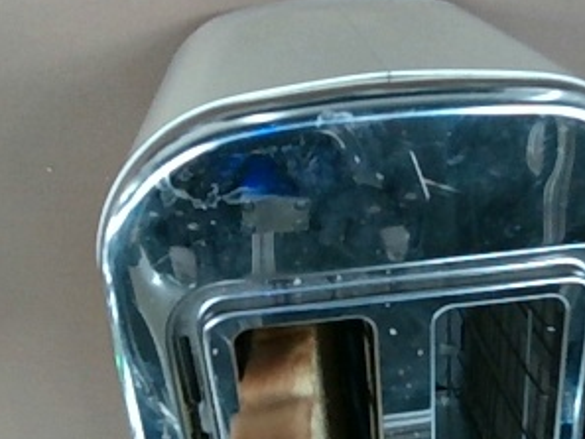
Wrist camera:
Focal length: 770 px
Please give distance of point 264,414 from the toaster at pixel 390,406. It may not be in the frame, in which case answer 'null'.
Answer: approx 0.040 m
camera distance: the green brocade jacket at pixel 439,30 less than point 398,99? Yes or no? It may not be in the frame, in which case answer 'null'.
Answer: null
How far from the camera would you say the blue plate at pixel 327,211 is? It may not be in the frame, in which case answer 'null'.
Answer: null
